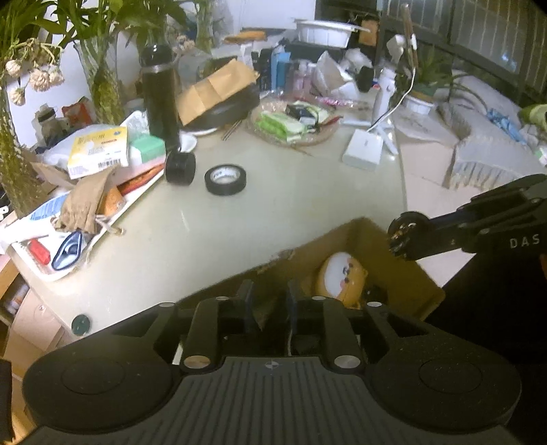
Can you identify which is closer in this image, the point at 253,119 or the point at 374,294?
the point at 374,294

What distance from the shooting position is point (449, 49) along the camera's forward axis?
1236 mm

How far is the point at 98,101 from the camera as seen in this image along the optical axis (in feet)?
1.300

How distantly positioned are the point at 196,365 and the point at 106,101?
57.1 cm

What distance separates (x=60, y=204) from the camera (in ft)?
1.038

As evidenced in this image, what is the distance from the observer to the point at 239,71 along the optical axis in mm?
515

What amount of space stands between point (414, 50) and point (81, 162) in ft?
2.310

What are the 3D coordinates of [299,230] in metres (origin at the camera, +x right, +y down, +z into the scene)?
(0.042, 0.004, 0.373)

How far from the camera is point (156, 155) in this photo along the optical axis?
1.420ft

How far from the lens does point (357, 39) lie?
1068mm

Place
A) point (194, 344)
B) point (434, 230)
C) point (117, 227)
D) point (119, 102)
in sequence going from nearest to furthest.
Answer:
point (194, 344) → point (434, 230) → point (117, 227) → point (119, 102)

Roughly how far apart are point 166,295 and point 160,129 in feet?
1.113

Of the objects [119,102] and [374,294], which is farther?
[119,102]

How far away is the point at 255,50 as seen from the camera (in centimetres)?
67.8

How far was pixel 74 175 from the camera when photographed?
0.320 m

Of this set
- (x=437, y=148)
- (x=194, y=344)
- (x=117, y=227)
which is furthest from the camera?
(x=437, y=148)

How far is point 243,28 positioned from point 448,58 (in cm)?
155.4

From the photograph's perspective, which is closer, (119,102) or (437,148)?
(119,102)

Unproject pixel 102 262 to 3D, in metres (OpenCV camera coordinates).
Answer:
(-0.245, 0.050, 0.308)

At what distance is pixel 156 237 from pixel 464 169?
4.955 ft

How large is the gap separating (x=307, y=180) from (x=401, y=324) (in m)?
0.401

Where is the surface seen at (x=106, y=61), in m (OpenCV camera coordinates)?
(-0.337, -0.340, 0.351)

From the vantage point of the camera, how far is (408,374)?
5.0 centimetres
